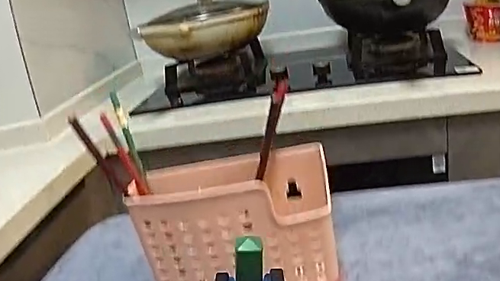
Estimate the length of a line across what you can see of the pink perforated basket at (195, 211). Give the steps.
Actual size ≈ 17.8 cm
Opposite edges: (145, 251), (331, 223)
Size in the image = sqrt((331 - 145)^2 + (251 - 223)^2) = 188 px
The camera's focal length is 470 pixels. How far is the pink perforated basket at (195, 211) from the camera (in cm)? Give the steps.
Depth = focal length * actual size / size in the image = 470 * 17.8 / 188 = 44.5 cm
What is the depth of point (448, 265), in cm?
46.1
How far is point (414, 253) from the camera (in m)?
0.49
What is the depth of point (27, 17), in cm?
91.0
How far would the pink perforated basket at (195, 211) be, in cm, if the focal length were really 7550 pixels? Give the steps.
Depth = focal length * actual size / size in the image = 7550 * 17.8 / 188 = 714.8 cm
